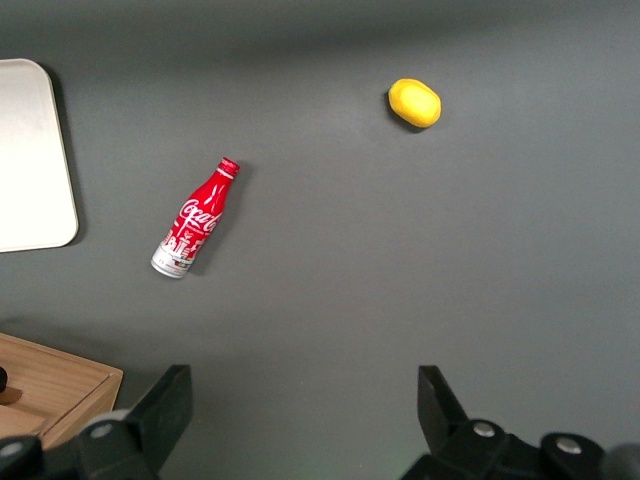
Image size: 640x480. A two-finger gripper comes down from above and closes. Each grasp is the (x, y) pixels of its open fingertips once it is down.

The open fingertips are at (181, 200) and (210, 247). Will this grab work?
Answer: Yes

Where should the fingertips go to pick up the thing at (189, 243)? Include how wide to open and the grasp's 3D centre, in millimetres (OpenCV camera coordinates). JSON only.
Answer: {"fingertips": [[179, 204], [220, 231]], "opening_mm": 72, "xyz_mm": [-187, -34, 581]}

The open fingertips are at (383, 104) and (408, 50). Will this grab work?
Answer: No

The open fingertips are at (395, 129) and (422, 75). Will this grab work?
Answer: Yes

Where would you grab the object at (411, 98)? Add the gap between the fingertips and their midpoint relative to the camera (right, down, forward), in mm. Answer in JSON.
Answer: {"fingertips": [[401, 127], [425, 82]], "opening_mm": 75, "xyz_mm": [133, -205, 579]}

